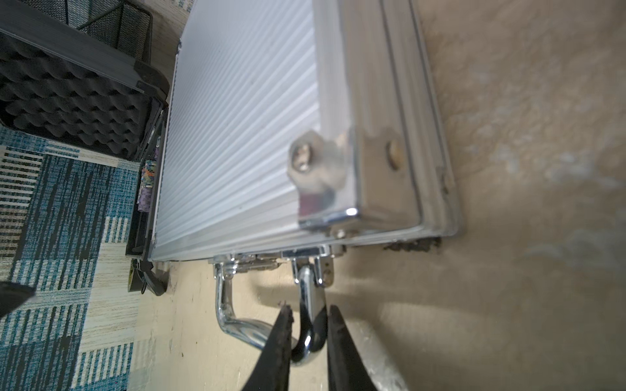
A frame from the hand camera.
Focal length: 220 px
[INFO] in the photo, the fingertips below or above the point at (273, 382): above
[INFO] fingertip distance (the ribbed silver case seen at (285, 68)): 92 mm
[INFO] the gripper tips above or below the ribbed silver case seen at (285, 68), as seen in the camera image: below
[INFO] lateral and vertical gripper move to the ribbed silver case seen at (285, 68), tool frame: 8 mm left, then 90 mm up
